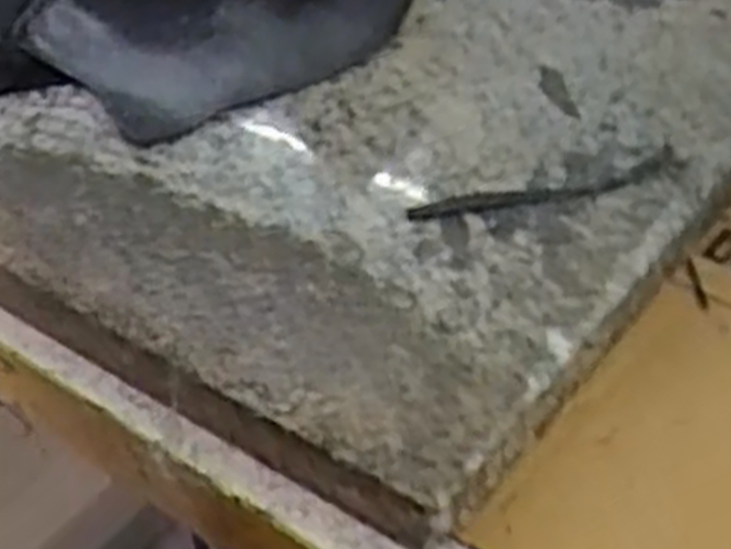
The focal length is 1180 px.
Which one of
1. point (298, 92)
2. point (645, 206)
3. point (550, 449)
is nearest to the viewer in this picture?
point (550, 449)

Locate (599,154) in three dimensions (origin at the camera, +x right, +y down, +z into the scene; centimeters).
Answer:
(8.0, -4.1, 40.9)

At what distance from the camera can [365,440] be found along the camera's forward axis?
0.324 m

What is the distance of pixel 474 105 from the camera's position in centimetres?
43.7

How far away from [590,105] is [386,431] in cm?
16.6

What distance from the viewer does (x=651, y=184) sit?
0.396 m

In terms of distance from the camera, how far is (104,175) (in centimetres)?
42.4

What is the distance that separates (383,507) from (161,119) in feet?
0.627

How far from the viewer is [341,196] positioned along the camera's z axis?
40.7 cm

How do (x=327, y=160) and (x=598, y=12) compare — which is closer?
(x=327, y=160)

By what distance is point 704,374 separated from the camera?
1.209 feet

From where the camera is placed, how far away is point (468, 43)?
18.60 inches

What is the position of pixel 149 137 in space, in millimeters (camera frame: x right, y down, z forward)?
(-80, -51, 436)

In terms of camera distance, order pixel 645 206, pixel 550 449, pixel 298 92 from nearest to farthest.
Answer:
pixel 550 449 → pixel 645 206 → pixel 298 92

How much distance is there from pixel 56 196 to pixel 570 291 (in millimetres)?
182

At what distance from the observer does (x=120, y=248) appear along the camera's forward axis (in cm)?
39.1

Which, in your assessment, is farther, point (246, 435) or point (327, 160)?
point (327, 160)

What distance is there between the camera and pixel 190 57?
470 millimetres

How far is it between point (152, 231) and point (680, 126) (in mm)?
186

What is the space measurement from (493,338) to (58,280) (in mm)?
142

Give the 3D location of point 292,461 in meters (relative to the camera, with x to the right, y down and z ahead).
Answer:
(-0.021, 0.054, 0.340)

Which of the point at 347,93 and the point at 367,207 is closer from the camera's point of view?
the point at 367,207

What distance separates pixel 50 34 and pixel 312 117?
0.122 m
